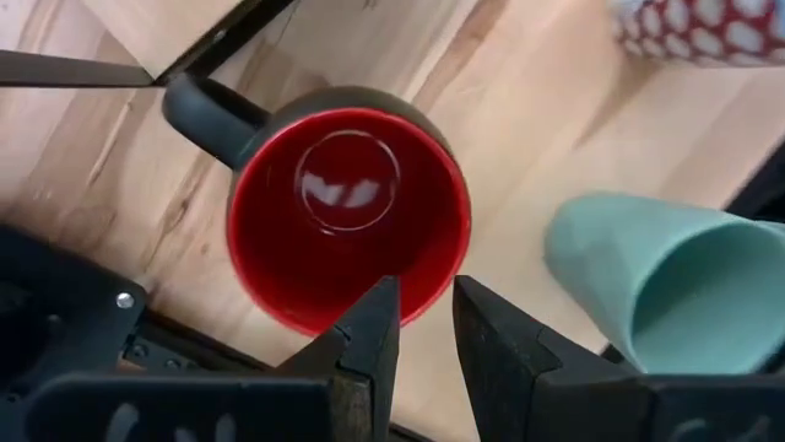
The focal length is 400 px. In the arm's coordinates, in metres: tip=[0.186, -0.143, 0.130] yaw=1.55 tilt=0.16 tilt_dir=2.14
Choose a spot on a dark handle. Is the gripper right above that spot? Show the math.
Dark handle: at (201, 111)
Where the gripper would land: (385, 204)
Error right in the picture ≈ -0.072 m
Error up in the picture ≈ 0.050 m
Picture right, in the arm's axes = (cos(yaw), sin(yaw)) = (cos(1.55), sin(1.55)) = (0.021, 1.000)
Picture up, in the arm's axes = (-sin(yaw), cos(yaw)) = (-1.000, 0.021)
Move = error right × picture right + error up × picture up = -0.072 × (0.021, 1.000) + 0.050 × (-1.000, 0.021) = (-0.052, -0.071) m
Goal = tip + move = (0.186, -0.143) + (-0.052, -0.071) = (0.134, -0.214) m
Length of the move = √((-0.052)² + (-0.071)²) = 0.088 m
Lined up (within 0.02 m)? 0.088 ≥ 0.02, so no
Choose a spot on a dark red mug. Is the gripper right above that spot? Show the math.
Dark red mug: at (350, 215)
Where the gripper would land: (385, 204)
Error right in the picture ≈ -0.021 m
Error up in the picture ≈ -0.006 m
Picture right, in the arm's axes = (cos(yaw), sin(yaw)) = (cos(1.55), sin(1.55)) = (0.021, 1.000)
Picture up, in the arm's axes = (-sin(yaw), cos(yaw)) = (-1.000, 0.021)
Move = error right × picture right + error up × picture up = -0.021 × (0.021, 1.000) + (-0.006) × (-1.000, 0.021) = (0.006, -0.021) m
Goal = tip + move = (0.186, -0.143) + (0.006, -0.021) = (0.192, -0.164) m
Length of the move = √(0.006² + (-0.021)²) = 0.022 m
Lined up (within 0.02 m)? 0.022 ≥ 0.02, so no
